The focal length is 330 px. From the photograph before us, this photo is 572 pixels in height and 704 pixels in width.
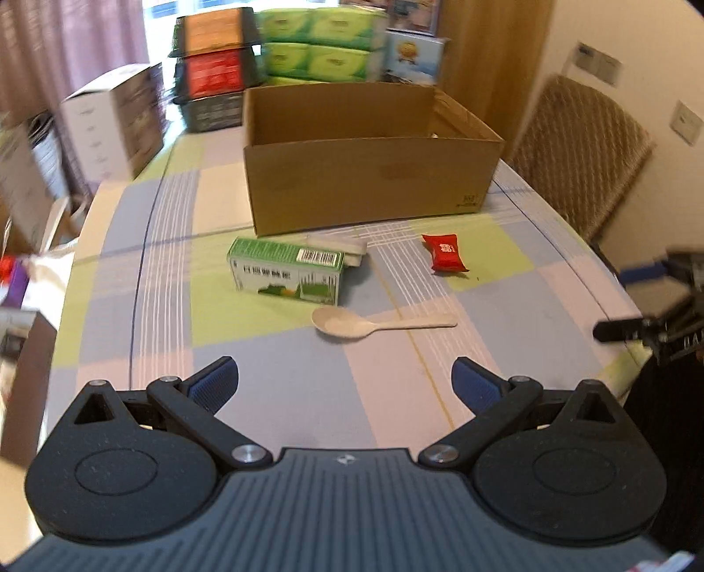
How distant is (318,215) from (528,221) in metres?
0.35

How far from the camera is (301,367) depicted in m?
0.30

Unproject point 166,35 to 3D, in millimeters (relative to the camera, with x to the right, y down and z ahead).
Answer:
(-852, -1163, 1056)

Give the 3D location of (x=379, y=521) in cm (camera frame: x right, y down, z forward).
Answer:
(0.5, 3.9, 4.3)

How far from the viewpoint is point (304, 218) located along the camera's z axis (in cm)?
40.7

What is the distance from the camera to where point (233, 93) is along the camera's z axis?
0.55 m

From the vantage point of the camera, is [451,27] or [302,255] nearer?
[302,255]

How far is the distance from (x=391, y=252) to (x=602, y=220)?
0.76 metres

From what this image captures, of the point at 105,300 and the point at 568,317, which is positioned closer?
the point at 105,300

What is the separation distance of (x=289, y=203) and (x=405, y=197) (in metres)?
0.15

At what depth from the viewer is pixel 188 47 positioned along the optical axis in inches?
17.58

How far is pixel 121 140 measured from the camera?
418mm

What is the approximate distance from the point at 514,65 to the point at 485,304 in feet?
3.08

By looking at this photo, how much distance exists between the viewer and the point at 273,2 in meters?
1.22

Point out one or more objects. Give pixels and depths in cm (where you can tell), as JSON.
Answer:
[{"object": "window", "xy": [211, 4]}, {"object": "table", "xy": [281, 396], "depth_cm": 27.9}]

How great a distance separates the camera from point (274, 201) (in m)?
0.38

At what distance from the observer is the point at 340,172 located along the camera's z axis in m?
0.36

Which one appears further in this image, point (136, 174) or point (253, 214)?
point (136, 174)
